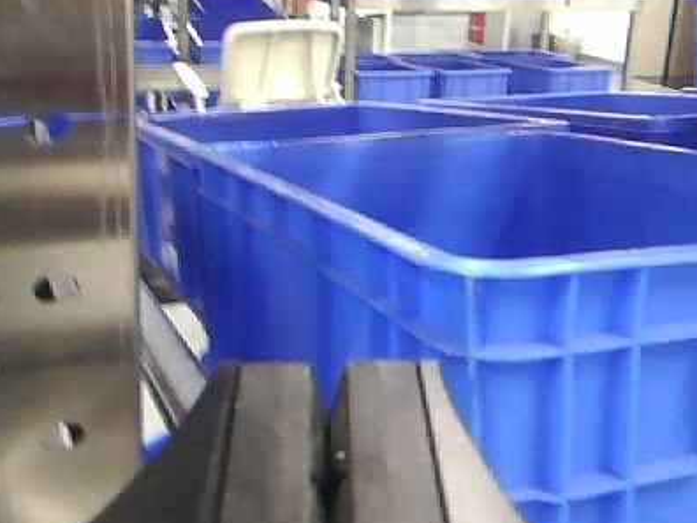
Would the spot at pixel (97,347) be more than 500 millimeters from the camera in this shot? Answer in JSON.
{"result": false}

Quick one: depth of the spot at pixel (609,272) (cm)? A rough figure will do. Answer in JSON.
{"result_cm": 29}

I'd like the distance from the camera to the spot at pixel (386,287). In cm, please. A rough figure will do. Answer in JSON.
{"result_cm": 34}

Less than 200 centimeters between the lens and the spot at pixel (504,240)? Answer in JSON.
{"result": true}

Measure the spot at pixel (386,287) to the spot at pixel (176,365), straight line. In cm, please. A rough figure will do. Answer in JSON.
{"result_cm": 38}

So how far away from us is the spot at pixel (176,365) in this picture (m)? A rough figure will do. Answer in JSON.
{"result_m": 0.69}

